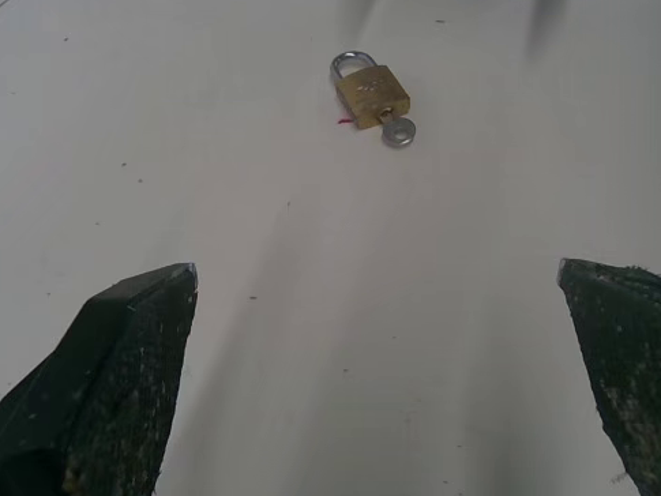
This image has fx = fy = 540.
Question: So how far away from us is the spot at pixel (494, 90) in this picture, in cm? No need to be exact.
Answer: 21 cm

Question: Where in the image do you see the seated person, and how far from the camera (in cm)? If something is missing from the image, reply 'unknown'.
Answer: unknown

